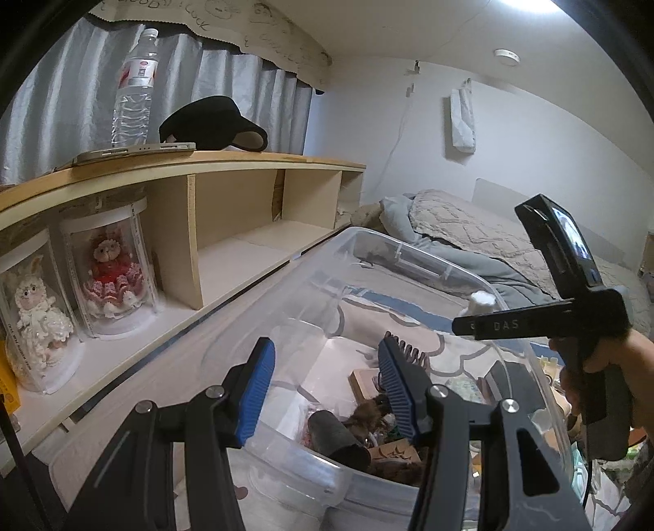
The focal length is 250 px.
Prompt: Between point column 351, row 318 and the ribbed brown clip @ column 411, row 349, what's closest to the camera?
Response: The ribbed brown clip @ column 411, row 349.

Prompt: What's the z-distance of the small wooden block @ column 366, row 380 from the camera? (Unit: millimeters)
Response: 361 millimeters.

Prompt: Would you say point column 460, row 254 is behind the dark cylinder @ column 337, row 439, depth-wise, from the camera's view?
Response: Yes.

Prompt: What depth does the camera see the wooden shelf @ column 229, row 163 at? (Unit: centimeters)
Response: 38.1 centimeters.

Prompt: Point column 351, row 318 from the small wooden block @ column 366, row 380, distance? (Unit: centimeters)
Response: 16.3 centimeters.

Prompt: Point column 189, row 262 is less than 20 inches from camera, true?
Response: Yes.

